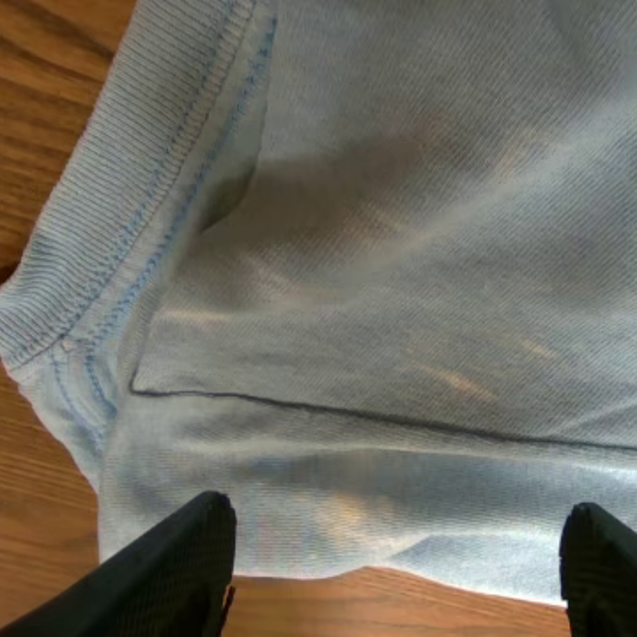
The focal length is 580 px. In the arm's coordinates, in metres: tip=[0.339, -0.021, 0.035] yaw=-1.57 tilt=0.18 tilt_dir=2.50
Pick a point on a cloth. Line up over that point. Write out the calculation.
Cloth: at (489, 262)
Spot straight below the gripper: (419, 363)
Offset right in the picture ≈ 0.013 m
Offset up in the picture ≈ 0.026 m
Picture right, in the arm's axes = (cos(yaw), sin(yaw)) = (cos(-1.57), sin(-1.57)) = (0.001, -1.000)
Picture up, in the arm's axes = (-sin(yaw), cos(yaw)) = (1.000, 0.001)
Move = offset right × picture right + offset up × picture up = 0.013 × (0.001, -1.000) + 0.026 × (1.000, 0.001) = (0.026, -0.013) m
Target = tip + move = (0.339, -0.021) + (0.026, -0.013) = (0.365, -0.034) m
Length of the move = √(0.026² + (-0.013)²) = 0.029 m
Already lined up (within 0.02 m)? 0.029 ≥ 0.02, so no
